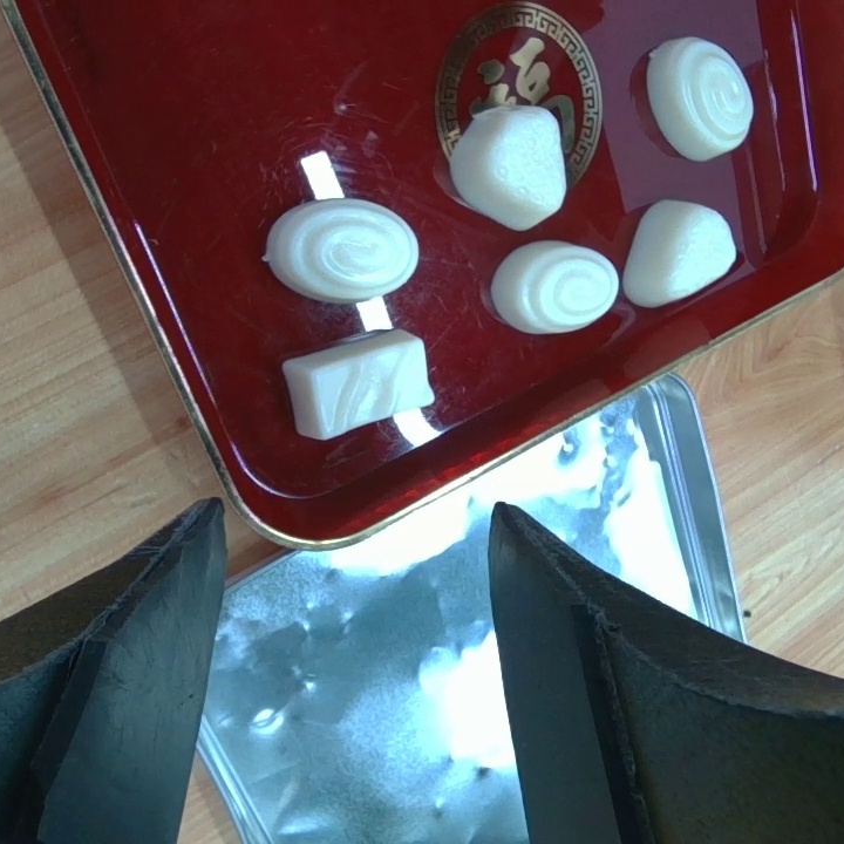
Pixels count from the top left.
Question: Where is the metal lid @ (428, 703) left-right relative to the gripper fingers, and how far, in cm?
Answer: I'd say 2 centimeters to the right.

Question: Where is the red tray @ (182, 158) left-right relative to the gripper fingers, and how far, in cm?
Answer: I'd say 4 centimeters to the left.

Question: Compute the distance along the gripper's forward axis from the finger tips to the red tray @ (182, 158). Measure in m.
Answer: It's 0.08 meters.

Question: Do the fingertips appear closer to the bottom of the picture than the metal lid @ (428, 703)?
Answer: No.

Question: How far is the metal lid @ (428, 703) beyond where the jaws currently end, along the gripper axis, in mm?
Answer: That'd be 8 millimeters.

